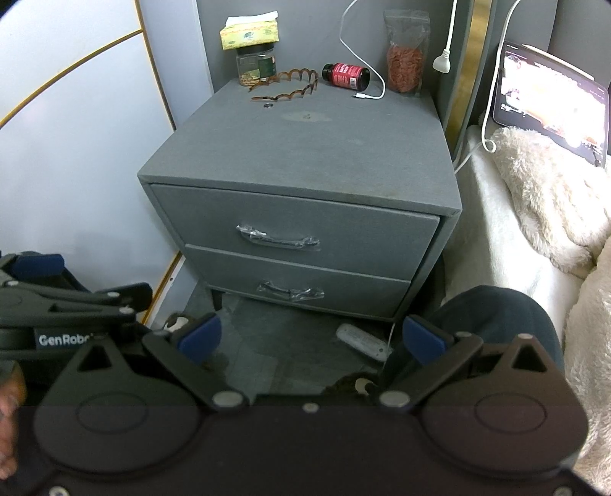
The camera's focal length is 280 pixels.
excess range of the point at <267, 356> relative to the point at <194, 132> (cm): 27.2
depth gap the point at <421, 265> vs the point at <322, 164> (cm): 5.9
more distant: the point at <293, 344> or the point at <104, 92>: point at <293, 344>
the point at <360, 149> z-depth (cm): 37.9
